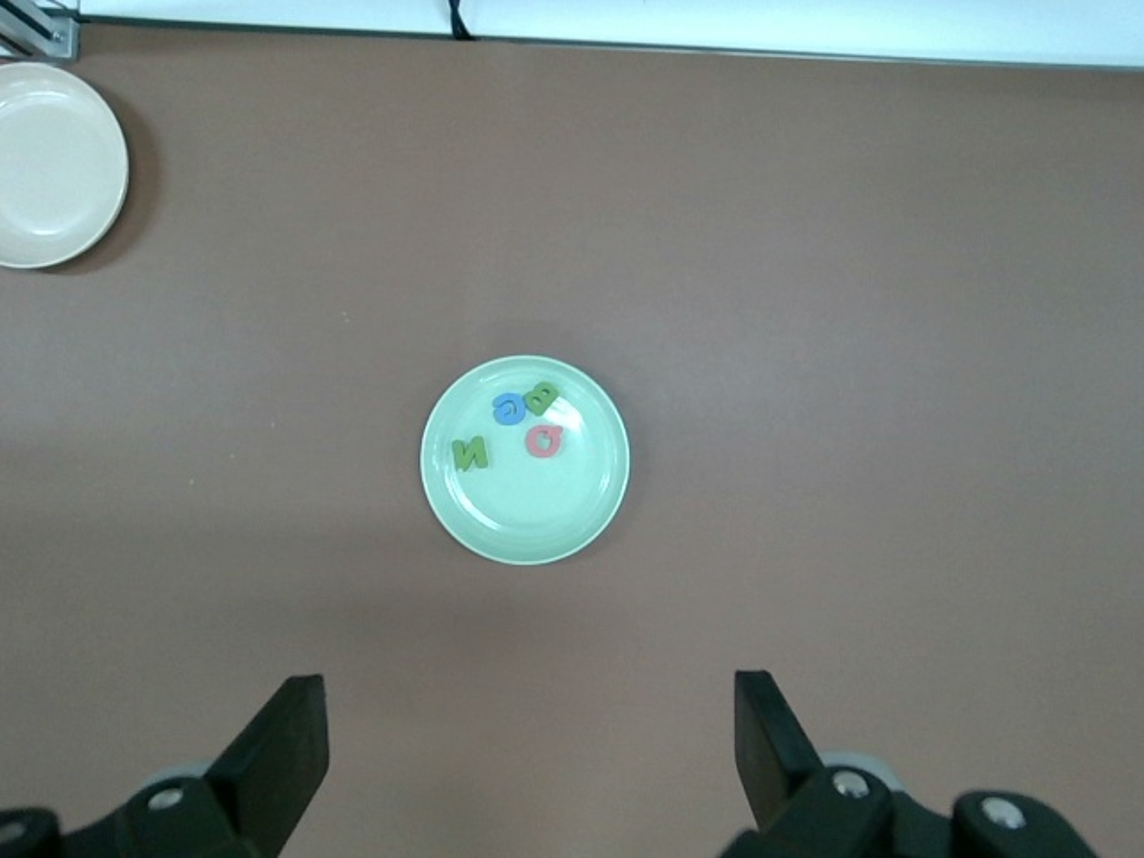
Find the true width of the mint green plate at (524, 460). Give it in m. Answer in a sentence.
My estimate is 0.197m.
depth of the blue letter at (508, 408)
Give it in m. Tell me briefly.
Roughly 0.675m.
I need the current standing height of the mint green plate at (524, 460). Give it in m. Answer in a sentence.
I'd say 0.018m.
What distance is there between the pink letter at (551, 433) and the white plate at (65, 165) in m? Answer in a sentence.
It's about 0.559m.
